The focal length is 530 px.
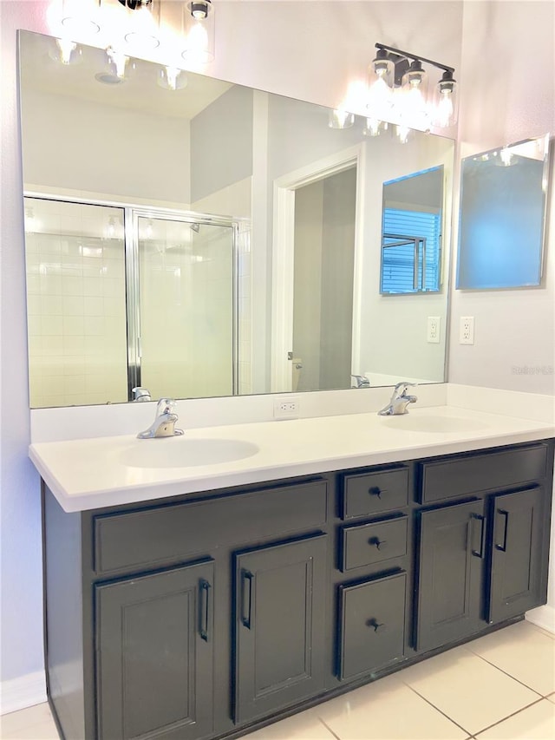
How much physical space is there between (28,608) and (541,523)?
1824mm

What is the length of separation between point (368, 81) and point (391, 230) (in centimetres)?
59

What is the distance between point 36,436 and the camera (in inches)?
62.7

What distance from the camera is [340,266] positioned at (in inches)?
85.0

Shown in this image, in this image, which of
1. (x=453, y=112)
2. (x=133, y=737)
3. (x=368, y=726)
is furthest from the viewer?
(x=453, y=112)

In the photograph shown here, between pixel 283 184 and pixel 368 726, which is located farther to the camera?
pixel 283 184

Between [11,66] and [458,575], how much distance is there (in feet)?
6.84

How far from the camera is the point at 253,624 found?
54.6 inches

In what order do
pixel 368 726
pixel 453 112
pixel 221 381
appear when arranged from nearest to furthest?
1. pixel 368 726
2. pixel 221 381
3. pixel 453 112

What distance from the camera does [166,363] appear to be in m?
1.79

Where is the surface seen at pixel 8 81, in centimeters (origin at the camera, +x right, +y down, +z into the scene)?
(-76, -81, 149)

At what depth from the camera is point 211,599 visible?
1.33 metres

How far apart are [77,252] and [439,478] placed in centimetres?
134

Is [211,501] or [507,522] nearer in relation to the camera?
[211,501]

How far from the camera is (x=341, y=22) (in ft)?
6.57

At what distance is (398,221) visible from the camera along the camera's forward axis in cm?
232

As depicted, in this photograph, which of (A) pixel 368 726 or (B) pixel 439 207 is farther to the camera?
(B) pixel 439 207

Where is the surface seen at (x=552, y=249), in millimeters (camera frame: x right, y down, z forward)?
(1045, -457, 2018)

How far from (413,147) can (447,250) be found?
1.56 feet

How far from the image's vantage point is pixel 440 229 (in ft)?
7.93

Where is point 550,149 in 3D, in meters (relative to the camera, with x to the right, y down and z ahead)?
(1.02, -0.83, 2.00)

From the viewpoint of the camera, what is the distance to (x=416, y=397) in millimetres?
2244

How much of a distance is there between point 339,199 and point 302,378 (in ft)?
2.40
